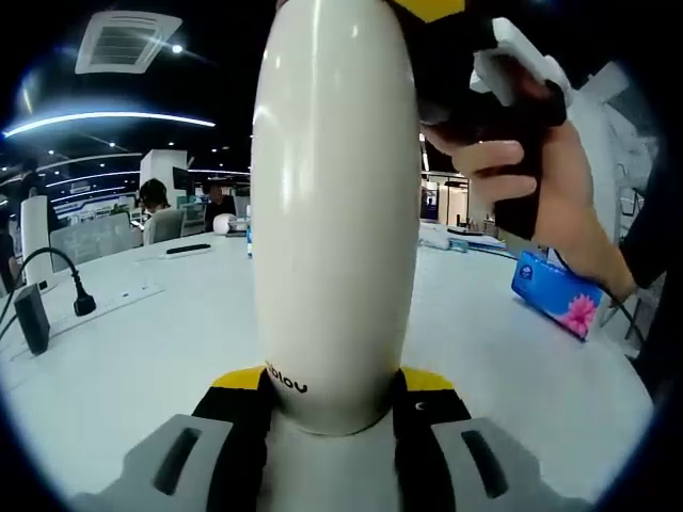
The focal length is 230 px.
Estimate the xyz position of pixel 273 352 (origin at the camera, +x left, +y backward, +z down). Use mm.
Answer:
(27, -76, 32)

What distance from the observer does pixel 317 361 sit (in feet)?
0.227

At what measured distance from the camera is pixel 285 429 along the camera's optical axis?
3.19 inches

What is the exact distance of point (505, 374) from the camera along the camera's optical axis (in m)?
0.110

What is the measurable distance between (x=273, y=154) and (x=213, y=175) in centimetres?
569.3

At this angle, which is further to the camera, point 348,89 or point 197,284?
point 197,284

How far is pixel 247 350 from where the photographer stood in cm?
14.2

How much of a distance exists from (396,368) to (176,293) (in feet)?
0.905

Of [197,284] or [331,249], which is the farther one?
[197,284]

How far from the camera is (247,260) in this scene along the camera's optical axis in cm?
38.6

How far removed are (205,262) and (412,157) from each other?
0.419 m

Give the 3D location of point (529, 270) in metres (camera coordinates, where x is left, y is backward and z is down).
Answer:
(-0.216, -0.204, 0.005)

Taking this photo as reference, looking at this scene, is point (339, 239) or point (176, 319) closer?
point (339, 239)

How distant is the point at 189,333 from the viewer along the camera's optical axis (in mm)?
151

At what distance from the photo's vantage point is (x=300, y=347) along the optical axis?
6.9 cm

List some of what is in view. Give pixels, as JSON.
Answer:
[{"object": "white table", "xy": [139, 352]}]

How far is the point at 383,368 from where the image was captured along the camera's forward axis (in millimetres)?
79

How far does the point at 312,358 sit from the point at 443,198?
5.413m
